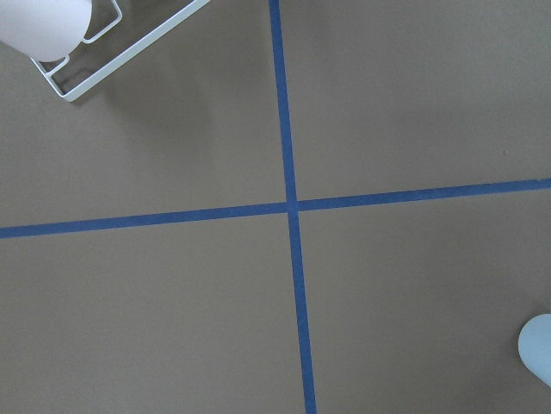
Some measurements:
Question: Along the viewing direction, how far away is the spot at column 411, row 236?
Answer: It's about 37.7 cm away.

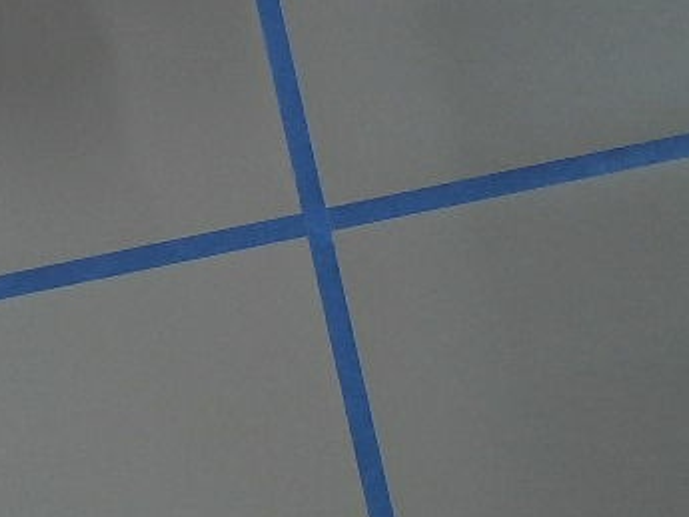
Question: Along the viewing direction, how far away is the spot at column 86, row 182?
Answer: It's about 38.3 cm away.

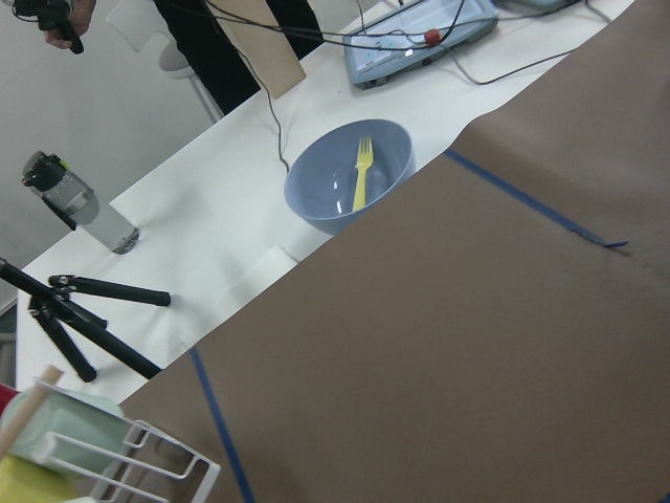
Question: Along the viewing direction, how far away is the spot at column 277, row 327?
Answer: It's about 48.4 cm away.

